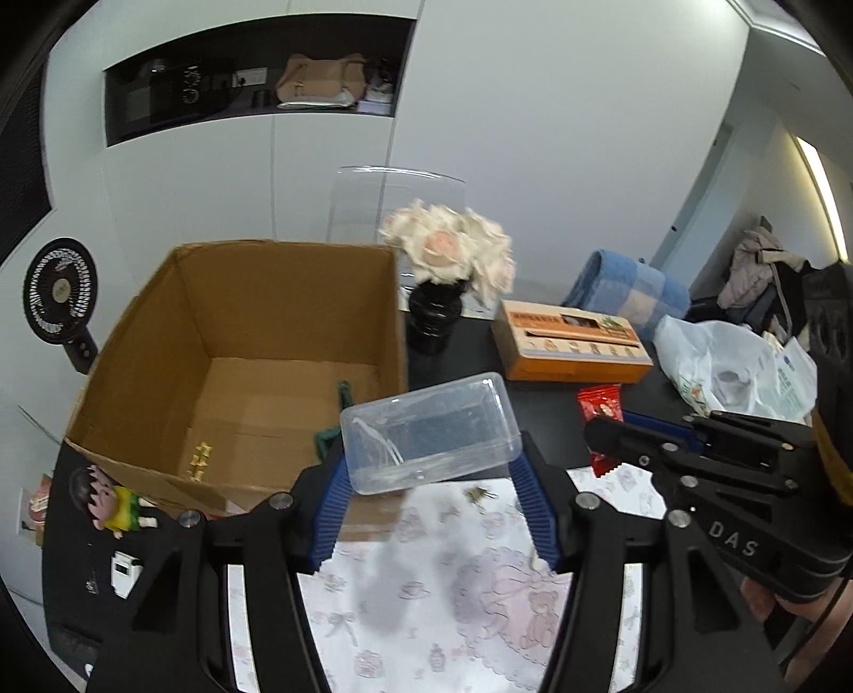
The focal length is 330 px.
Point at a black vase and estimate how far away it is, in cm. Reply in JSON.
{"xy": [433, 304], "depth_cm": 49.8}
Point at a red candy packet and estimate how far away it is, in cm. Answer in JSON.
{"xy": [602, 400], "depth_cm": 15.7}
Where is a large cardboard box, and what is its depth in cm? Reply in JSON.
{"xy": [543, 343], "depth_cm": 54.6}
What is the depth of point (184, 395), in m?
0.357
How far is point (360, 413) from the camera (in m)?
0.098
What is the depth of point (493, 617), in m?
0.300
